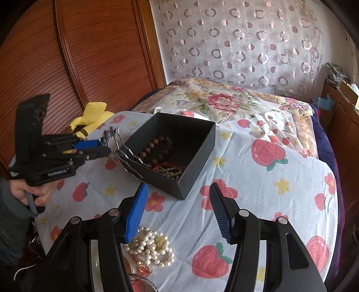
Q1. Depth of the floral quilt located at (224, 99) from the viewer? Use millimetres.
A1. Approximately 976 millimetres.

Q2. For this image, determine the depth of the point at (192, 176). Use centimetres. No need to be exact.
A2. The camera is 19 centimetres from the point at (192, 176).

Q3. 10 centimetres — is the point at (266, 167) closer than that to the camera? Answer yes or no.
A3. No

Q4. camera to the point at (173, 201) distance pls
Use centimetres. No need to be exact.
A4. Roughly 20 centimetres from the viewpoint.

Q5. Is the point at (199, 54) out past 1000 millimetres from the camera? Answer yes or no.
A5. Yes

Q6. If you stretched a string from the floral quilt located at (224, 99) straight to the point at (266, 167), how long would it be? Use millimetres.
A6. Close to 900 millimetres.

